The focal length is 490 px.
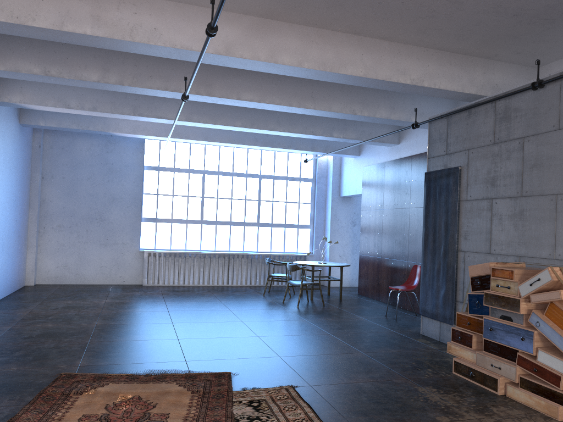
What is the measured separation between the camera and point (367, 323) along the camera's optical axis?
8.23 meters

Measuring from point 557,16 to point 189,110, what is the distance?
20.3 feet

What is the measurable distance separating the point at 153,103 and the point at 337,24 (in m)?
4.47

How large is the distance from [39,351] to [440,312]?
17.2ft

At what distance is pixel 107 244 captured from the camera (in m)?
12.0

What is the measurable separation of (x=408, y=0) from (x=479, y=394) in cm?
405

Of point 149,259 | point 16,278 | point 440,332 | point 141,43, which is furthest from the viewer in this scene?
point 149,259

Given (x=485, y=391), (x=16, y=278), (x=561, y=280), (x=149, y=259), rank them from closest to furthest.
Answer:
(x=561, y=280) < (x=485, y=391) < (x=16, y=278) < (x=149, y=259)

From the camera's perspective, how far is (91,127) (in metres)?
10.4

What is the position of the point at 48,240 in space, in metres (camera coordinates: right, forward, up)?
(-6.01, 11.54, -0.46)

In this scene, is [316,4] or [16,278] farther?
[16,278]

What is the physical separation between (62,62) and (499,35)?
18.6ft

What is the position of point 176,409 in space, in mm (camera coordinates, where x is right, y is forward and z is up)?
(-1026, 3971, -1534)

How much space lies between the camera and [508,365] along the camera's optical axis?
4.72 metres

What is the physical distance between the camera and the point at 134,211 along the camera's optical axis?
1215cm

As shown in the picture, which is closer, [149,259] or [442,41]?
[442,41]

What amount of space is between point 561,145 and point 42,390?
5.60m

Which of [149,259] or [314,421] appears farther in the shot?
[149,259]

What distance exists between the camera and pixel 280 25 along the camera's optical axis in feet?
18.7

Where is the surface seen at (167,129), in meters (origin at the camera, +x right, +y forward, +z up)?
(-3.01, 10.87, 2.06)

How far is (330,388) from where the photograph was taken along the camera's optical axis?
4764 mm

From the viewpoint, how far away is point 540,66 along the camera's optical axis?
683 centimetres

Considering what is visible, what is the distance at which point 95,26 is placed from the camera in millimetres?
5062
